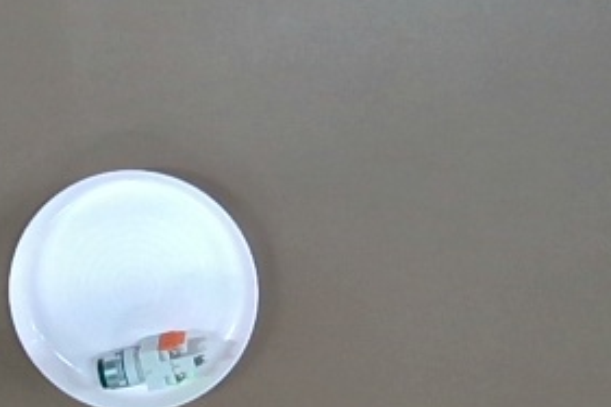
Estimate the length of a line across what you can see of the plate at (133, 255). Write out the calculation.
Actual size ≈ 18.5 cm
Edges: (9, 291), (257, 291)
Size in pixels = 257 - 9 = 248 px
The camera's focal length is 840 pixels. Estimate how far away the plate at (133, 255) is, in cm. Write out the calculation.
Distance = focal length * actual size / size in pixels = 840 * 18.5 / 248 = 62.7 cm
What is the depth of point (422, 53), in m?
0.610
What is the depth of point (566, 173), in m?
0.618
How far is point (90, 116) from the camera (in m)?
0.624
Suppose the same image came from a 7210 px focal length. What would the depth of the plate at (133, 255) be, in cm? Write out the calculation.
Distance = focal length * actual size / size in pixels = 7210 * 18.5 / 248 = 537.8 cm
